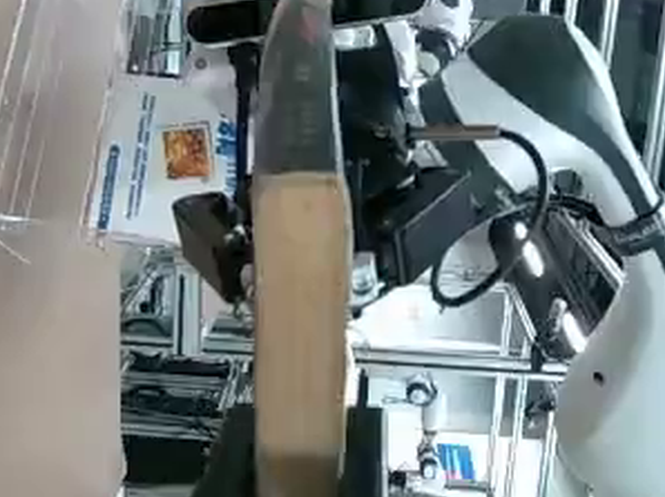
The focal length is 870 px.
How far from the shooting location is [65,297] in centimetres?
105.2

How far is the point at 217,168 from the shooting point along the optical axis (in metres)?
0.852

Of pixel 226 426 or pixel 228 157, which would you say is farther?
pixel 228 157

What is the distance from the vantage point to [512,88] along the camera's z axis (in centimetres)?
52.0

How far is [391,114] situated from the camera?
392mm

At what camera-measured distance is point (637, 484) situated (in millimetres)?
556

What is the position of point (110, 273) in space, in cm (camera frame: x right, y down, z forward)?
(-31.0, 3.3, 122.7)

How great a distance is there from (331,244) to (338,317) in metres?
0.011

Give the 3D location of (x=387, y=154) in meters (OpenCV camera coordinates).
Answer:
(0.025, -0.043, 0.390)

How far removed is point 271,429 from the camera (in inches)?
4.89

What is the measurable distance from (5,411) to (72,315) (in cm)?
19.8

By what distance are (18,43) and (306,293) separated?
0.799m

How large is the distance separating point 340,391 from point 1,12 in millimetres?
765

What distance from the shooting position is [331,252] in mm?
115

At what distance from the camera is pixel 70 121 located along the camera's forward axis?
1001 mm

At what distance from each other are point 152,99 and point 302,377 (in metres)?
0.777

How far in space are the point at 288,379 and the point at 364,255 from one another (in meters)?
0.270

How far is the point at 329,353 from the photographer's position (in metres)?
0.120

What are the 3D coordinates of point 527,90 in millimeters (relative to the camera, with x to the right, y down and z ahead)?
(119, -97, 519)
